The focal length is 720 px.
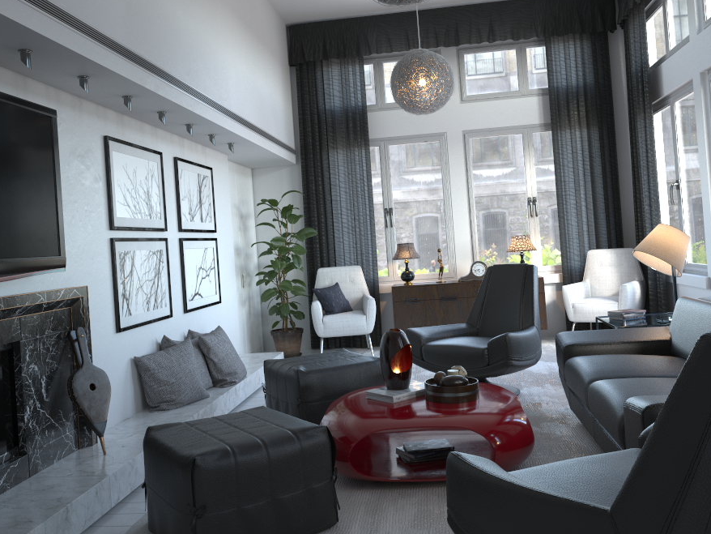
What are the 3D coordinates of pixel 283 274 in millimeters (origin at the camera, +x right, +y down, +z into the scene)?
(-711, 70, 7030)

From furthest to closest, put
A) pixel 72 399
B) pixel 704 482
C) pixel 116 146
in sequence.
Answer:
1. pixel 116 146
2. pixel 72 399
3. pixel 704 482

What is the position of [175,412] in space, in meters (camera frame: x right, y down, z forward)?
(-1.02, 0.82, 4.10)

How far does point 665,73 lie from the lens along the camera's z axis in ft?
19.3

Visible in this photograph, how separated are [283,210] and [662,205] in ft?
11.3

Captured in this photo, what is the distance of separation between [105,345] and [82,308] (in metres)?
0.43

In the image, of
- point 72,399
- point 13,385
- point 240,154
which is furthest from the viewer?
point 240,154

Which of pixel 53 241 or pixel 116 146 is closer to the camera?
pixel 53 241

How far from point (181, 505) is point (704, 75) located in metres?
4.65

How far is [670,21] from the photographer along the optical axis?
19.1 ft

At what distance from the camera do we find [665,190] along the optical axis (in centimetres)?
635

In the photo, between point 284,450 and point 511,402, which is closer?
point 284,450

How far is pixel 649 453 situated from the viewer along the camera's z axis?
1473 mm

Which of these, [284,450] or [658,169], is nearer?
[284,450]

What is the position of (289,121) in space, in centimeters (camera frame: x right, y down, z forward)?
(-66, -144, 707)

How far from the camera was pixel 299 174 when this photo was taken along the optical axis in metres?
7.33

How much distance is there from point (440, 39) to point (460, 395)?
4.67m

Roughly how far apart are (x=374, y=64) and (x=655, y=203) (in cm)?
300

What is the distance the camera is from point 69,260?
3.48 m

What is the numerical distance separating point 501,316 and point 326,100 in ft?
10.7

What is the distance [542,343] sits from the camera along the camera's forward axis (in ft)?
21.7

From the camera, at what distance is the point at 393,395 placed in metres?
3.26

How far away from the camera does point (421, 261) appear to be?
7.24 meters
